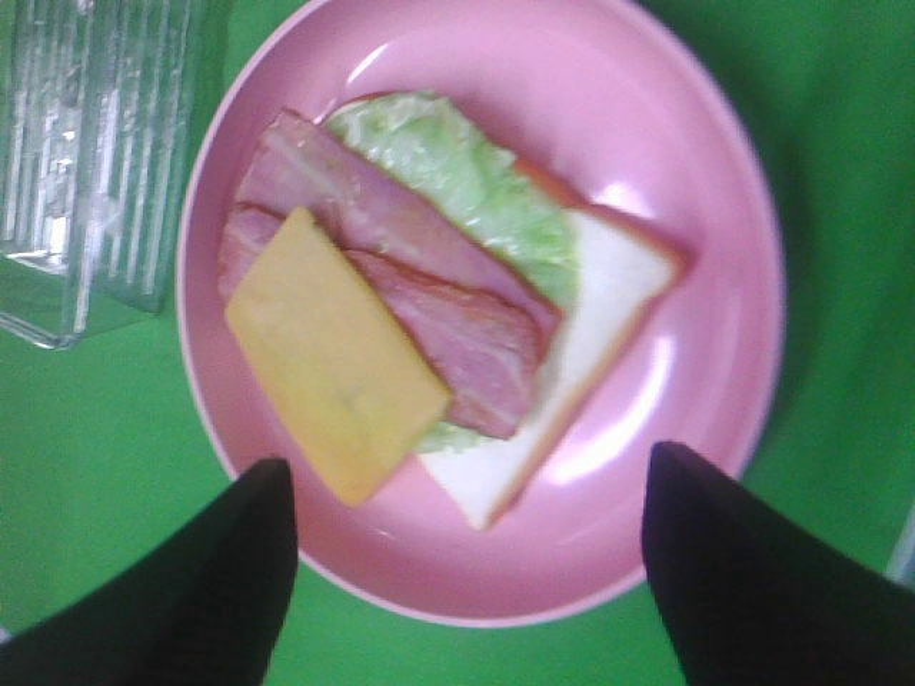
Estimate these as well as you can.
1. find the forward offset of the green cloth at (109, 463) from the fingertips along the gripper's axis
0.205 meters.
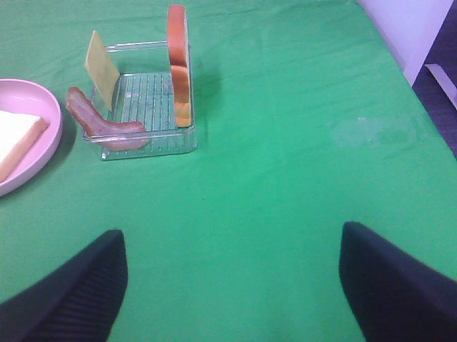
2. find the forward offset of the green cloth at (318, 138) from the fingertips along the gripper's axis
0.345 meters.
